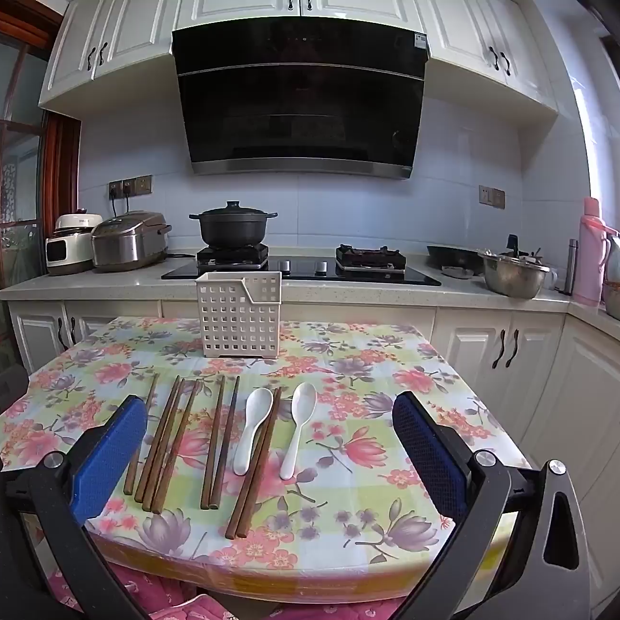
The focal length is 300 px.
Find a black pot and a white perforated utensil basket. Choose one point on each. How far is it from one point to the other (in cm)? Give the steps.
Black pot: pixel (230, 227), depth ≈ 87.7 cm
White perforated utensil basket: pixel (238, 304), depth ≈ 50.3 cm
Gap across the image ≈ 26.2 cm
Depth gap = 87.7 - 50.3 = 37.4 cm
Distance = √(gap across the image² + depth gap²) = √(26.2² + 37.4²) = 45.7 cm
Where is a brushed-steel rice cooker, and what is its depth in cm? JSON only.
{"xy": [127, 242], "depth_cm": 92.5}
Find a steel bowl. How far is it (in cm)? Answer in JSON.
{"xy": [508, 276], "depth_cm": 62.5}
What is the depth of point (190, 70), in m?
0.752
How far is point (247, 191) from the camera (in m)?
1.188
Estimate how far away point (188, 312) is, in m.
0.751
